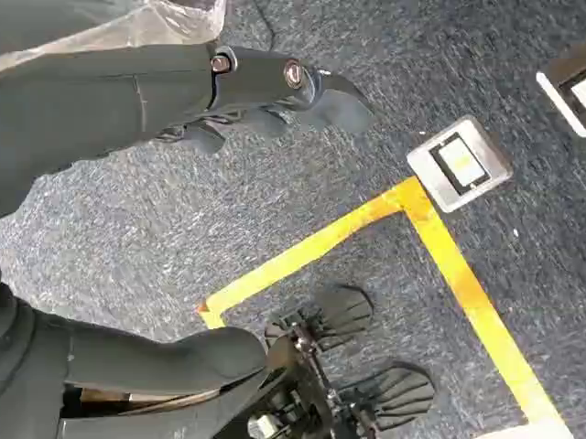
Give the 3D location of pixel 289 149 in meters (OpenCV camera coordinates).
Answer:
(-0.008, -0.132, 0.743)

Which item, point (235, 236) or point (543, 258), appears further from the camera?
point (235, 236)

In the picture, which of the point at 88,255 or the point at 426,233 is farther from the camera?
the point at 88,255

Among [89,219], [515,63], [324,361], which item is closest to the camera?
[515,63]

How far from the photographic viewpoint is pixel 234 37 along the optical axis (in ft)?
2.458

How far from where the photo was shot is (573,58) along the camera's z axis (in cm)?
57.5

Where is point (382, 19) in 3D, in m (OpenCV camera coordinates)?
(0.145, -0.329, 0.655)

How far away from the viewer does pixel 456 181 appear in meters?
0.644

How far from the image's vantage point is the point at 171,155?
33.38 inches

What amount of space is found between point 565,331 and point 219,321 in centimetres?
62.6

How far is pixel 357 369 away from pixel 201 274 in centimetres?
37.9

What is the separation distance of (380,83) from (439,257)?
0.307 meters

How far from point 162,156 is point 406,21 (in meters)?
0.550

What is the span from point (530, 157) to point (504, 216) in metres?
0.094

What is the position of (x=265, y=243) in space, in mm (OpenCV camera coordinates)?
(-56, 49, 787)

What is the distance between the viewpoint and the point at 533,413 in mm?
649

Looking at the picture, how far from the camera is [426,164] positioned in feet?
2.155

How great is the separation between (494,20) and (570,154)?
0.225m

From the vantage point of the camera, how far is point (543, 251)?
2.019 ft

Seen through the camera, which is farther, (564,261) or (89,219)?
(89,219)

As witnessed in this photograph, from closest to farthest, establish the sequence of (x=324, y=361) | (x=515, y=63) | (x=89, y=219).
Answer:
(x=515, y=63) → (x=324, y=361) → (x=89, y=219)

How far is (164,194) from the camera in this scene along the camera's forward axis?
2.854 feet

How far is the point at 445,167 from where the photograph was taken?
648 mm
